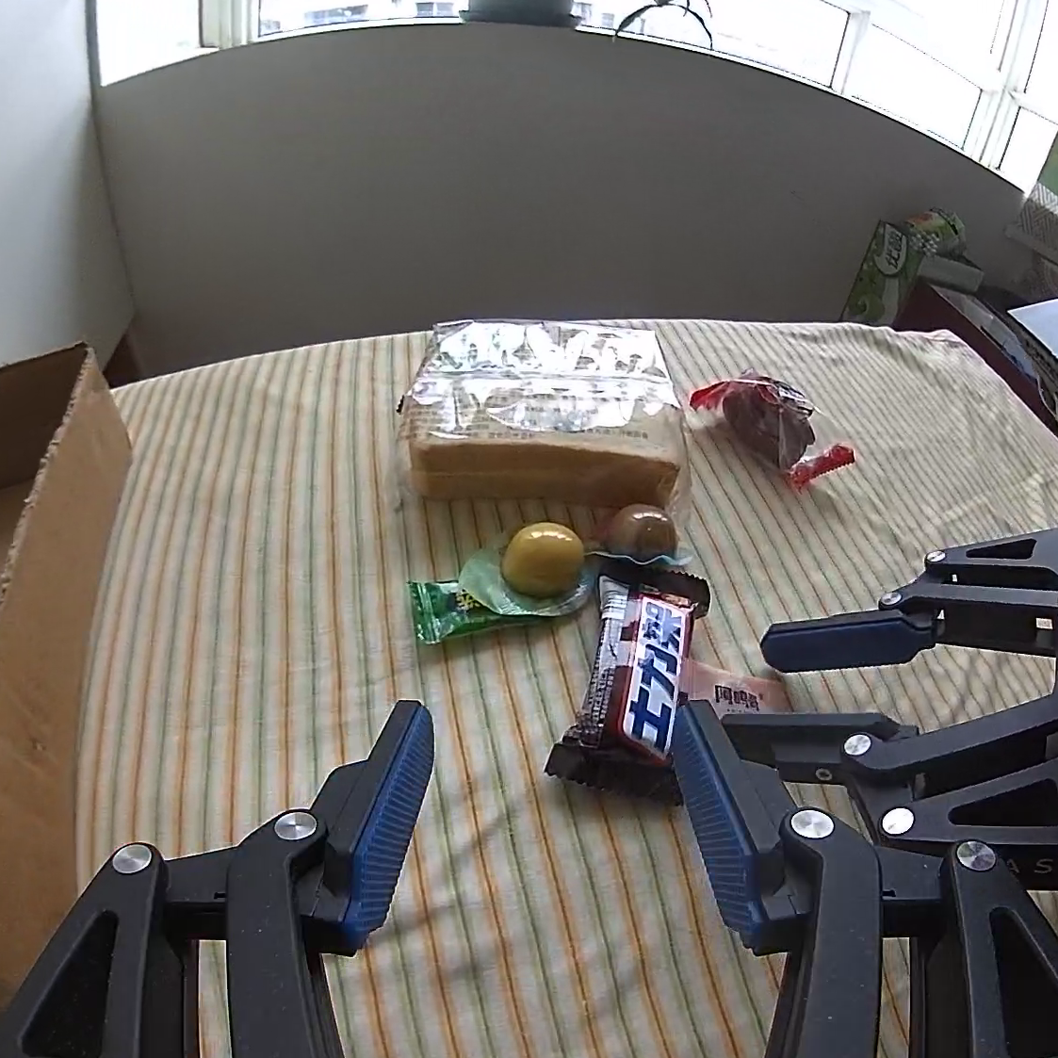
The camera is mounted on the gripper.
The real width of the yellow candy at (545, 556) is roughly 1.0 in.
